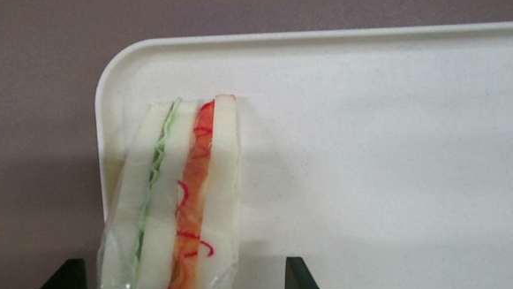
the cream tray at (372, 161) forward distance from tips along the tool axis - 3 cm
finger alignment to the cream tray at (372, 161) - 9 cm right, 5 cm up
